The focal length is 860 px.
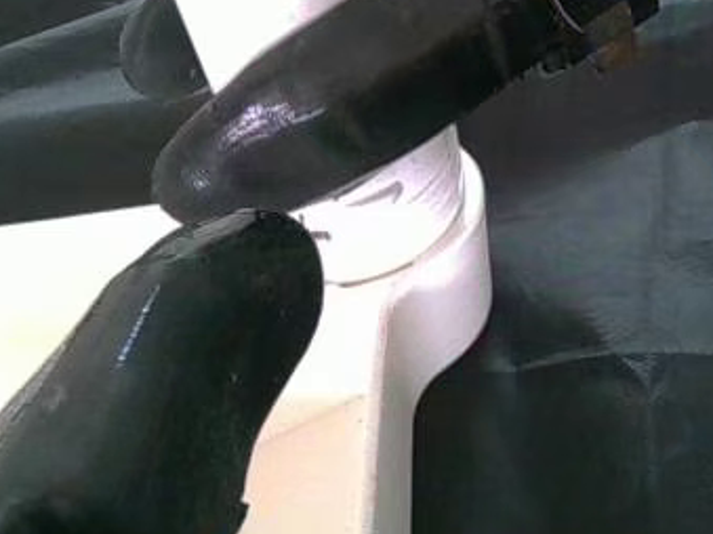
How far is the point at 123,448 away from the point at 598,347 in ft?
0.665

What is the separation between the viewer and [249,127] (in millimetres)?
132

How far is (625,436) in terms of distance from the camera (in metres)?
0.224

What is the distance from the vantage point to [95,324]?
7.5 centimetres

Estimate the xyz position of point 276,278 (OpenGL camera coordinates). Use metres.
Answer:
(-0.008, -0.001, -0.089)

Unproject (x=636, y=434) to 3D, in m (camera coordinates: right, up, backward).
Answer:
(0.074, -0.044, -0.223)

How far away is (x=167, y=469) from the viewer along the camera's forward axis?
0.065 meters

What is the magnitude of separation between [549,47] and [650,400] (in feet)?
0.425

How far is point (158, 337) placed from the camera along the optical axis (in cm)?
7.0

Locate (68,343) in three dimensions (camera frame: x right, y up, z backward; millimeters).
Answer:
(-24, -6, -75)

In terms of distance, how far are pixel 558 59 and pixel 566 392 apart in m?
0.124

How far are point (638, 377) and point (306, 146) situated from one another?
0.145 m

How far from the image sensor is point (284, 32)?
14.9 cm

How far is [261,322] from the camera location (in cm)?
8.5

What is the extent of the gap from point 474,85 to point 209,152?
1.68 inches

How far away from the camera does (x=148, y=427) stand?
0.211 feet

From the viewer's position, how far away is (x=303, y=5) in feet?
0.492

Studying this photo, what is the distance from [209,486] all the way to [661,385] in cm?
18.7
